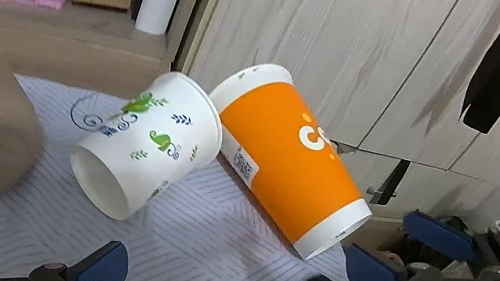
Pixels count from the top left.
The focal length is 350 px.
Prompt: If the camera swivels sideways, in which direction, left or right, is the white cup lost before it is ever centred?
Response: Right

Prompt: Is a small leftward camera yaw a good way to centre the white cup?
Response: Yes

